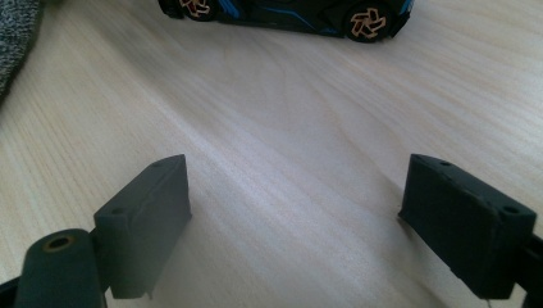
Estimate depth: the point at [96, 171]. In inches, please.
4.3 in from the camera.
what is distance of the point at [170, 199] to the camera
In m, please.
0.077 m or so.
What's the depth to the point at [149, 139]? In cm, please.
About 11.7 cm.
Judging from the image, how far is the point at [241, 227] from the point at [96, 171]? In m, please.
My estimate is 0.063 m.
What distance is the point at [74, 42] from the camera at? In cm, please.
About 14.8 cm from the camera.
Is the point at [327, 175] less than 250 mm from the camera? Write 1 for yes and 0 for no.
1
